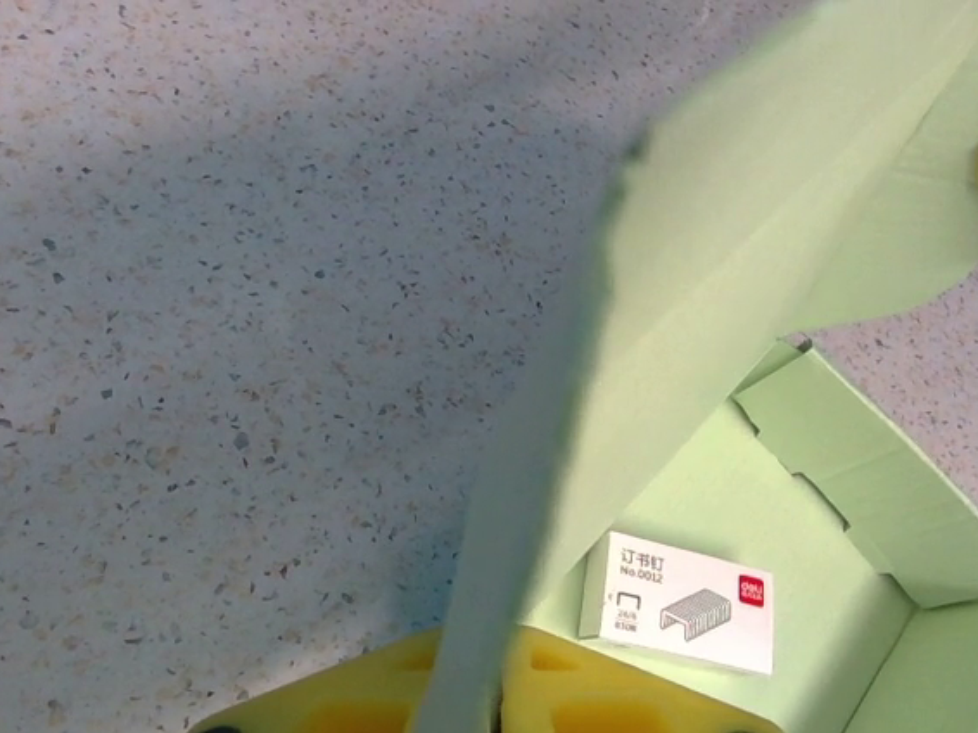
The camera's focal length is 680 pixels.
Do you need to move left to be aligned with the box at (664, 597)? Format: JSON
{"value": false}
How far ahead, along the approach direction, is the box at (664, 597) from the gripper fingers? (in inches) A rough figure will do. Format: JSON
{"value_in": 3}
